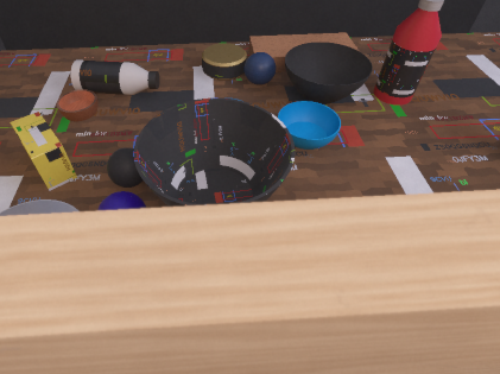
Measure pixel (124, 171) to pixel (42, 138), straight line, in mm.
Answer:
118
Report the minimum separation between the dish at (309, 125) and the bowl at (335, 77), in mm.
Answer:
14
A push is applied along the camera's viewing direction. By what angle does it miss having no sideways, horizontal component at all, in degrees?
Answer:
41
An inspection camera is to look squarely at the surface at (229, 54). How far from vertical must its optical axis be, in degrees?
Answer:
0
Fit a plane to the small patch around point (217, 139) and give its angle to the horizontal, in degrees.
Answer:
67
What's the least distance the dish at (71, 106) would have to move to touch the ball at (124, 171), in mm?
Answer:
136
